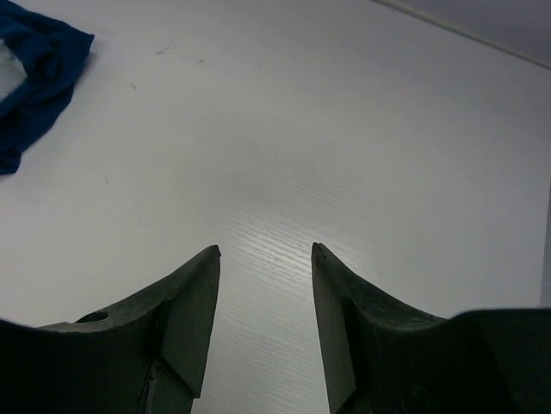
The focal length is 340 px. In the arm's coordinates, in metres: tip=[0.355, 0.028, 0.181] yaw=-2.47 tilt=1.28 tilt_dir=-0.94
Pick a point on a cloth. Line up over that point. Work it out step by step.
Cloth: pixel (45, 52)
Spot straight below the gripper: (251, 302)
Error right in the image ≈ -0.195 m
Error up in the image ≈ 0.213 m
Image right, in the arm's axes = (cos(yaw), sin(yaw)) = (cos(-2.47), sin(-2.47)) = (-0.783, -0.622)
Image up, in the arm's axes = (-sin(yaw), cos(yaw)) = (0.622, -0.783)
Move = error right × image right + error up × image up = -0.195 × (-0.783, -0.622) + 0.213 × (0.622, -0.783) = (0.285, -0.045) m
New position = tip + move = (0.355, 0.028) + (0.285, -0.045) = (0.640, -0.017) m
Distance to move = √(0.285² + (-0.045)²) = 0.289 m
Lined up already (within 0.02 m)? 0.289 ≥ 0.02, so no
